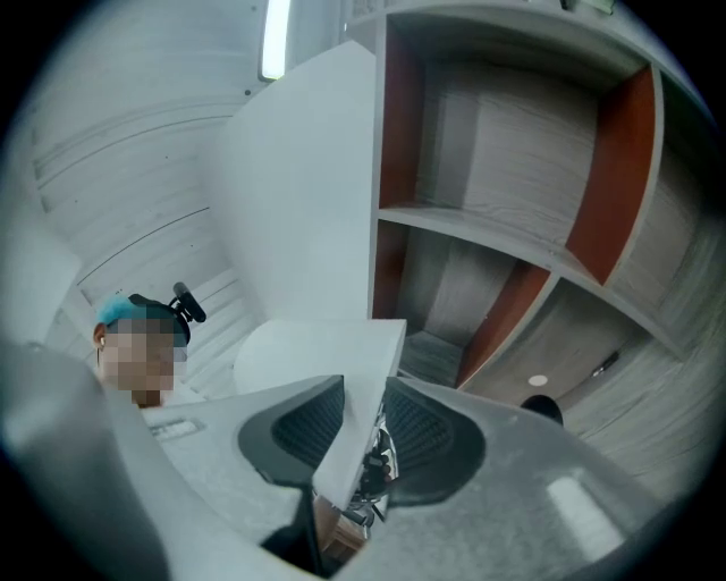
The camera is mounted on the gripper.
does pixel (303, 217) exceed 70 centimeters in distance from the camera No.
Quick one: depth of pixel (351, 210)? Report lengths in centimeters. 38.0 centimeters.
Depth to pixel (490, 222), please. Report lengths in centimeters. 19.6 centimeters.
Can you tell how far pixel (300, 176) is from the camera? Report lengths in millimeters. 409 millimeters.
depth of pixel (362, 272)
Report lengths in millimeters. 463 millimeters.
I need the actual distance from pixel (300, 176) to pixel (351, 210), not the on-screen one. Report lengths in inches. 7.8 inches.
